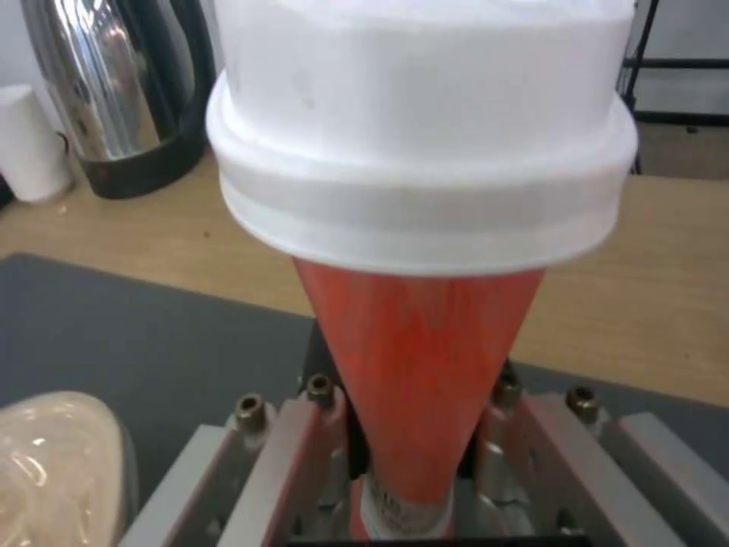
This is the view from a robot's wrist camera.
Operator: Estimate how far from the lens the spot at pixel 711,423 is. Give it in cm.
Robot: around 23.9 cm
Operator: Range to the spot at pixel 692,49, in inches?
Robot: around 79.6 in
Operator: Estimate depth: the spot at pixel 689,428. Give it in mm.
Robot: around 238 mm
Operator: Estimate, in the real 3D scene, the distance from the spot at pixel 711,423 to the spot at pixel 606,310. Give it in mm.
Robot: around 87 mm
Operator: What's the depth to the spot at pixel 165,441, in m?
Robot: around 0.260 m
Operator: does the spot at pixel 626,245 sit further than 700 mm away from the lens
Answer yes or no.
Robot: no
